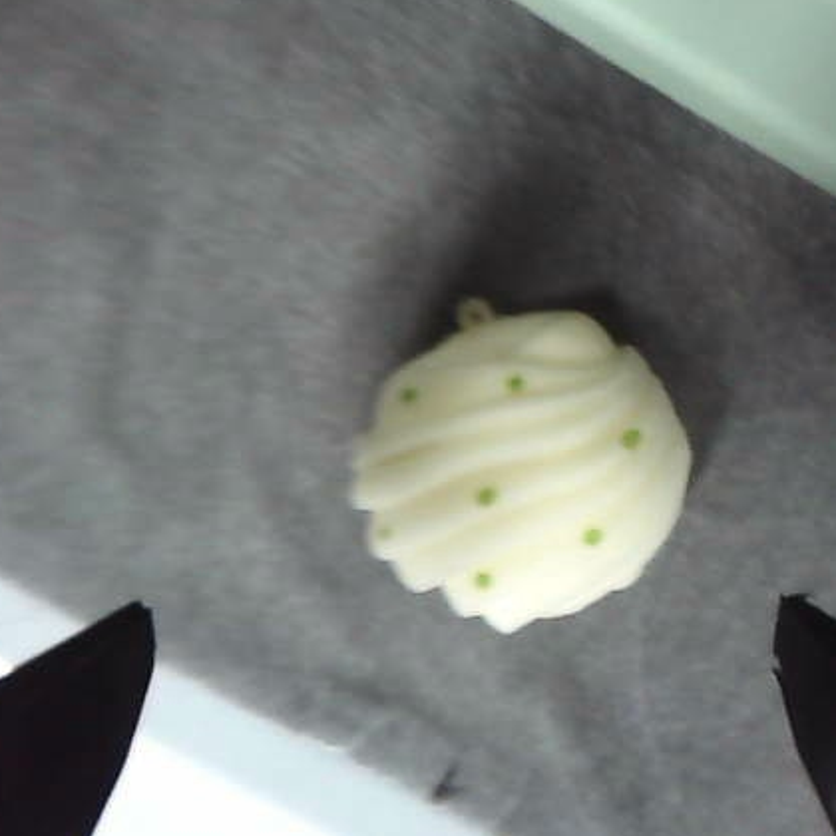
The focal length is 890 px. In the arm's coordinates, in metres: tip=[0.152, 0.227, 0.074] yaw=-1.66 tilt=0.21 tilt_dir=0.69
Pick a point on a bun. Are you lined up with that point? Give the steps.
Bun: pixel (518, 466)
Where the gripper would land: (491, 562)
Offset right in the image ≈ 0.004 m
Offset up in the image ≈ 0.016 m
Image right, in the arm's axes = (cos(yaw), sin(yaw)) = (cos(-1.66), sin(-1.66)) = (-0.089, -0.996)
Image up, in the arm's axes = (-sin(yaw), cos(yaw)) = (0.996, -0.089)
Move = offset right × image right + offset up × image up = 0.004 × (-0.089, -0.996) + 0.016 × (0.996, -0.089) = (0.016, -0.005) m
New position = tip + move = (0.152, 0.227) + (0.016, -0.005) = (0.168, 0.222) m
Length of the move = √(0.016² + (-0.005)²) = 0.017 m
Lined up (within 0.02 m)? 0.017 < 0.02, so yes
